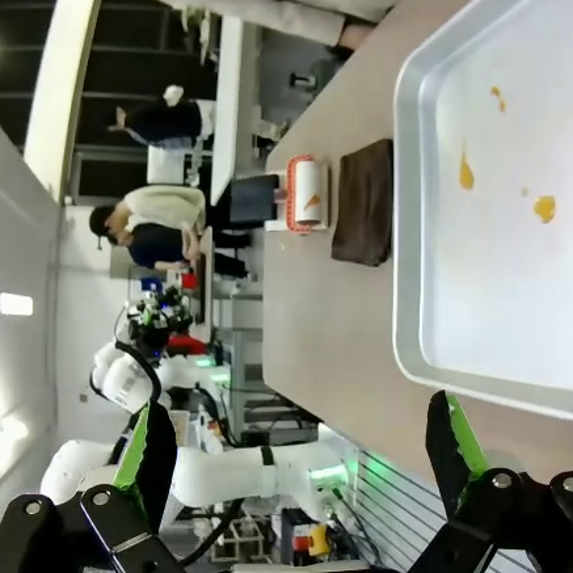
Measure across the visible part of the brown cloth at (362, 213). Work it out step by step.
Actual size ≈ 16.2 cm
Opposite edges: (361, 263), (365, 147)
Size in pixels = √((365 - 361)² + (263 - 147)²) = 116 px
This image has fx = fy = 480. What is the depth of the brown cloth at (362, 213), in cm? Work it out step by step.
Depth = focal length · actual size / size in pixels = 480 · 16.2 / 116 = 67.0 cm
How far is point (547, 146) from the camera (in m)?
0.327
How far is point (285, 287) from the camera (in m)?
1.046
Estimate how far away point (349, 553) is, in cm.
89.1
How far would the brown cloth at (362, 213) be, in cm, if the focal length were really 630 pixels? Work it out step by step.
Depth = focal length · actual size / size in pixels = 630 · 16.2 / 116 = 88.0 cm
